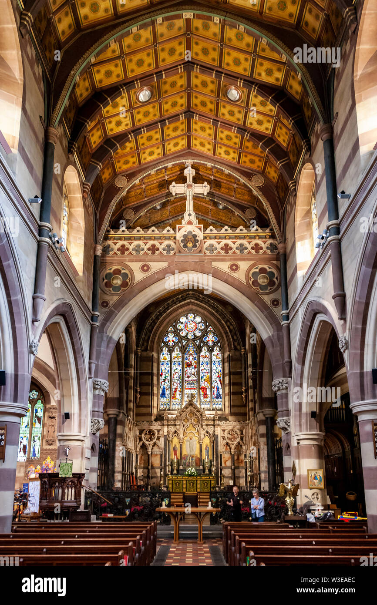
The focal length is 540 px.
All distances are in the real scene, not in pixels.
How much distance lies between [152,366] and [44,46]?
770 inches

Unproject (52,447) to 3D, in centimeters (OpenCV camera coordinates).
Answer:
(-599, 642, 2369)

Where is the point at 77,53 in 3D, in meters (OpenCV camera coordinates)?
(-2.78, -6.24, 13.43)

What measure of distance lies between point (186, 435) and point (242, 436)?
9.59ft

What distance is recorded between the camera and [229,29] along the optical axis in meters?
14.4

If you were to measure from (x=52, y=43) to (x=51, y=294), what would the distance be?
19.9 feet

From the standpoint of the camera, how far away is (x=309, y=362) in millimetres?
15609

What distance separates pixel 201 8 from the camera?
13.9m

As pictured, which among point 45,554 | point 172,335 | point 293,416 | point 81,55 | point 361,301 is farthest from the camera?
point 172,335

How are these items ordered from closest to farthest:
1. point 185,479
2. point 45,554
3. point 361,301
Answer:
point 45,554 → point 361,301 → point 185,479

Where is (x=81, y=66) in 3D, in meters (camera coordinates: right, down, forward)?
(-2.67, -5.89, 13.38)

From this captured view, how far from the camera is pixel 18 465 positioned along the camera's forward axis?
920 inches

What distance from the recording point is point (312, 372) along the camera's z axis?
1568 cm

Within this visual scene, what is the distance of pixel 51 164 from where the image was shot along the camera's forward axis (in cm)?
1270

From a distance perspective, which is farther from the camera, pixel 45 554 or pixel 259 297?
pixel 259 297

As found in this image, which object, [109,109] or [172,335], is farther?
[172,335]

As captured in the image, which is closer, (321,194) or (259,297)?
(321,194)

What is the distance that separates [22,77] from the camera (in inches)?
436

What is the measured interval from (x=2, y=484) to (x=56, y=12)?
34.1 ft

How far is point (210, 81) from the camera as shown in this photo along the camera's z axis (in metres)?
16.6

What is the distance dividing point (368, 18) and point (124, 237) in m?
11.1

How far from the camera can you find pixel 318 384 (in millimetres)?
15789

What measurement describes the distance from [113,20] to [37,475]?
17.5m
